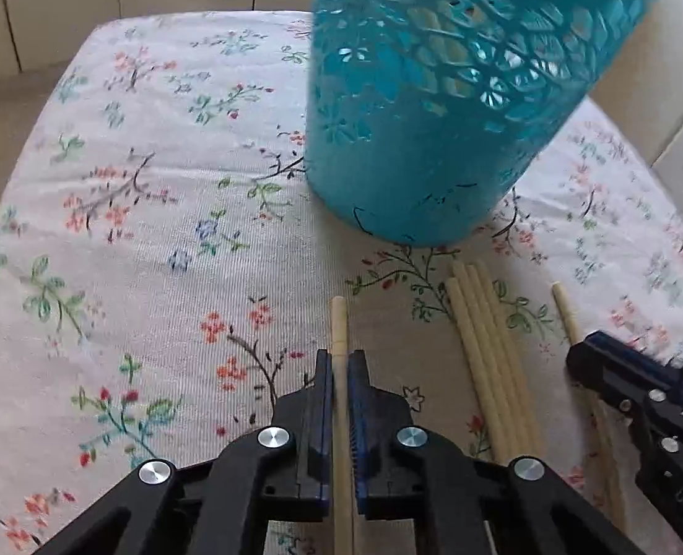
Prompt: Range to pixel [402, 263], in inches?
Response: 6.4 inches.

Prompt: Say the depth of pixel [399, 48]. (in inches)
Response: 3.7 inches.

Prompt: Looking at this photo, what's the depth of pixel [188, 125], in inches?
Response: 7.1 inches.

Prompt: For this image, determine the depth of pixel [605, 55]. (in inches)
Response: 3.2 inches.

